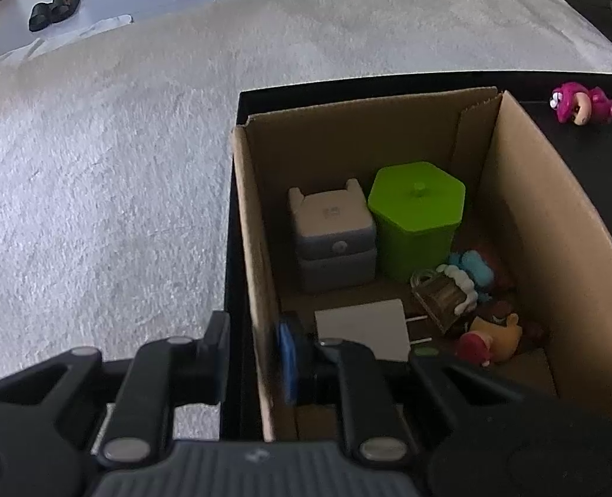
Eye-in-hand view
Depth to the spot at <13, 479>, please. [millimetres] 46
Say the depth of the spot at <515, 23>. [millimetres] 416
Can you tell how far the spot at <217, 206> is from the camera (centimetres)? 29.9
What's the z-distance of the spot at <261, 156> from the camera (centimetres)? 21.5
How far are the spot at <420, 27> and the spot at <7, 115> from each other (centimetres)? 47.7
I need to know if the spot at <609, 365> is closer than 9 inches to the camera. Yes.
